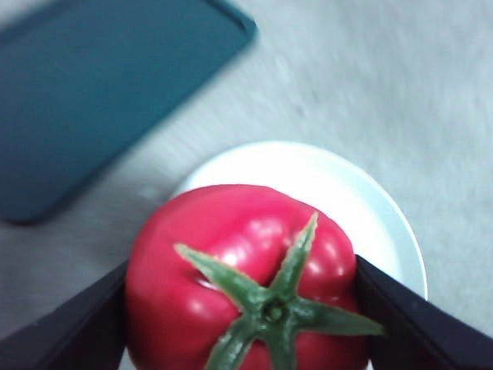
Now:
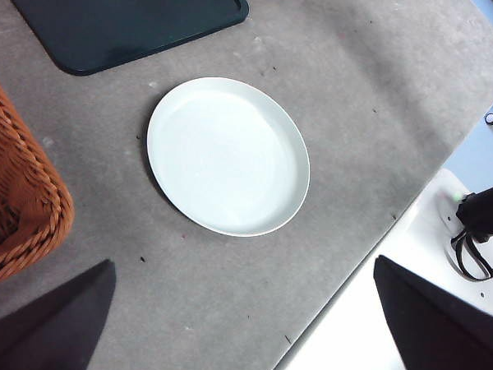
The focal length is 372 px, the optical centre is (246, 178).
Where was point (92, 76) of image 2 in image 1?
[54, 216]
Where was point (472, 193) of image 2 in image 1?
out of view
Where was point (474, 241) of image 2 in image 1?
out of view
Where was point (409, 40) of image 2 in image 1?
out of view
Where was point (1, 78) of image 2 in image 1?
out of view
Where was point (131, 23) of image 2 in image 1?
[94, 110]
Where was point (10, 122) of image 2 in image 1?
out of view
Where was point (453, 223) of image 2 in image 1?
out of view
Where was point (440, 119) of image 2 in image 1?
out of view
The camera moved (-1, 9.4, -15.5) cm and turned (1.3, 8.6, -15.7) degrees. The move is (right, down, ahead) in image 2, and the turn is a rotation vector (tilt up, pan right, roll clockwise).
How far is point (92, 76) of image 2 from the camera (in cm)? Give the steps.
Match in image 1: (54, 216)
Lens distortion: small
Corrected for the turn = (54, 216) rotated by (-1.3, -8.6, 15.7) degrees = (-28, 162)
Parallax in x = -28 − 92 = -120 px
Pixels from centre = -28 − 246 = -274 px
Depth = (focal length × move right − pixels from centre × move ahead) / parallax = (372 × (-1) − (-274) × (-15.5)) / (-120) = (-372 − 4247) / (-120) = -4619 / (-120) = 38.5 cm
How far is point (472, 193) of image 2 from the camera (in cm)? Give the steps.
Match in image 1: out of view, so can't triangulate
Depth by eye ≈ 56.1 cm
